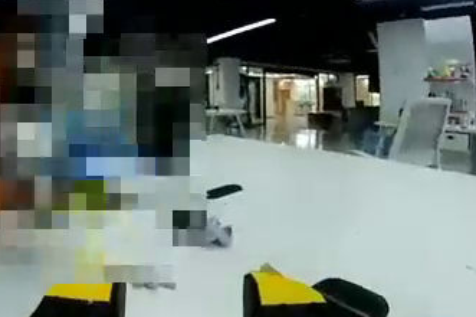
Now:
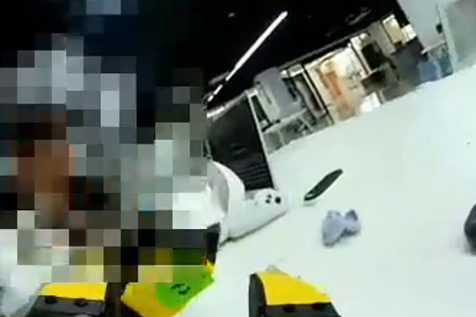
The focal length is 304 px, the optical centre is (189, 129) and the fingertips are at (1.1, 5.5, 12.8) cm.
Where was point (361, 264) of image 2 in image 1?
[216, 274]
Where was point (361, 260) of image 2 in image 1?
[215, 270]
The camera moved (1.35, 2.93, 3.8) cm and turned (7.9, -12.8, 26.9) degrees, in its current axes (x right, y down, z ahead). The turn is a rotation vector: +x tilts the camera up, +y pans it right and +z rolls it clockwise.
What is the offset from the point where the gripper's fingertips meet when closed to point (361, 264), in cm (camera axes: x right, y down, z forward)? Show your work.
Same point in image 1: (216, 274)
Lens distortion: too large to triangulate
Estimated depth: about 25.9 cm
Right of the camera: about 18.1 cm
Down from the camera: about 14.1 cm
From the fingertips = (right, down, depth) - fingertips = (18.1, 14.1, 25.9) - (1.1, 5.5, 12.8) = (17.0, 8.6, 13.1) cm
Between the fingers? no
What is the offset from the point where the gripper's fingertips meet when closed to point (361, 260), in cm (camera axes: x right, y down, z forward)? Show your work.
Same point in image 1: (215, 270)
Lens distortion: too large to triangulate
Estimated depth: about 26.7 cm
Right of the camera: about 18.5 cm
Down from the camera: about 14.0 cm
From the fingertips = (right, down, depth) - fingertips = (18.5, 14.0, 26.7) - (1.1, 5.5, 12.8) = (17.4, 8.5, 13.9) cm
Between the fingers? no
